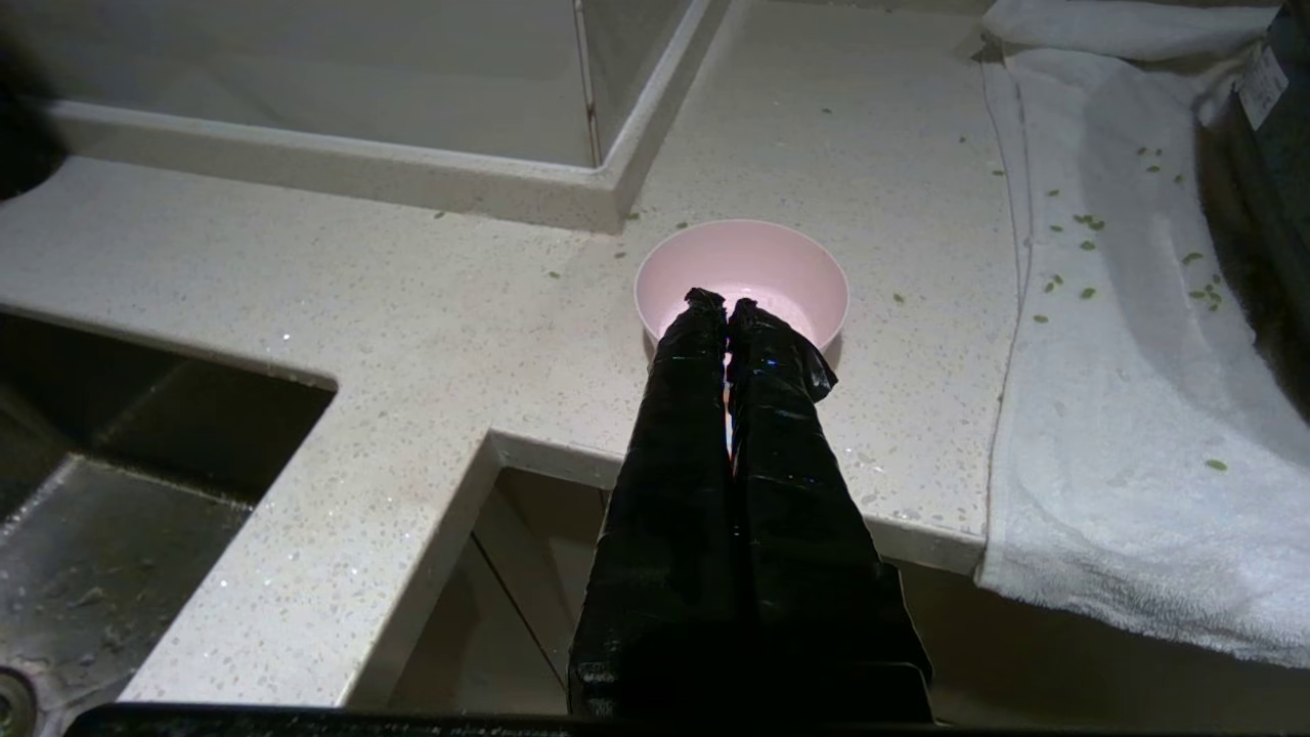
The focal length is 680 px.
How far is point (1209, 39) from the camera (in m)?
0.578
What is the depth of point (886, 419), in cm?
38.9
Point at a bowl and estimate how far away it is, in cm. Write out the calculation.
Position in the image: (758, 256)
Edge pixels: (635, 286), (848, 293)
Span in pixels = √((848 − 635)² + (293 − 286)²) = 213 px
True span ≈ 12.6 cm
Depth = focal length × true span ÷ span in pixels = 680 × 12.6 ÷ 213 = 40.2 cm
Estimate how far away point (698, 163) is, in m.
0.553
